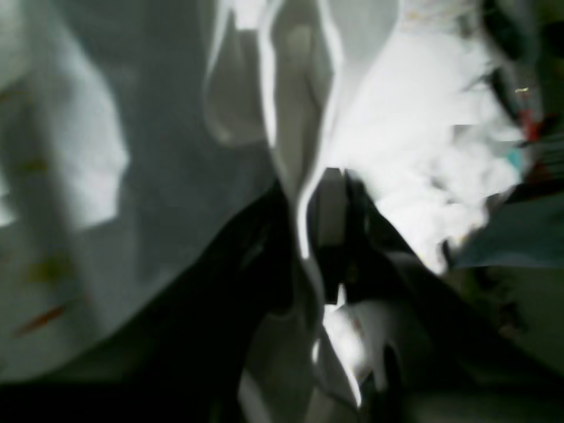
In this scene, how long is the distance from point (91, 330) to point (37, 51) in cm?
12.3

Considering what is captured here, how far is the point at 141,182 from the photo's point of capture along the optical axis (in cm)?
16.6

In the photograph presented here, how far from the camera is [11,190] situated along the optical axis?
0.14 m

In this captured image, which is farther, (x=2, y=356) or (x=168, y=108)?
(x=168, y=108)

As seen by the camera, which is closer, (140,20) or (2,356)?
(2,356)

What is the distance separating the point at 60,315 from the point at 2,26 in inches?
4.80

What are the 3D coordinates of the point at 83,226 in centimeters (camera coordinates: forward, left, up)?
(15.0, 8.6, -0.7)

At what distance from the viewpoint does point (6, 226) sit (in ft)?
0.44

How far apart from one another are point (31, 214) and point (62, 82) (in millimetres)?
60

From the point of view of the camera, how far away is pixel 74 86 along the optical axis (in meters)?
0.16

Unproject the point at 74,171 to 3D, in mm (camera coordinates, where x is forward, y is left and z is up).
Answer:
(151, 90, 18)

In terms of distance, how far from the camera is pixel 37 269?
0.14 m

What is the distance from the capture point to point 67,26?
15.8 cm

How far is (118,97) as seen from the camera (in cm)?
16.6

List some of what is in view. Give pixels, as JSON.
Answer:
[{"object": "T-shirt", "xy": [404, 118]}]

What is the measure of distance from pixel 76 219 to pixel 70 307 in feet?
0.12

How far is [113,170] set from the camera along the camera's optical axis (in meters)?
0.16
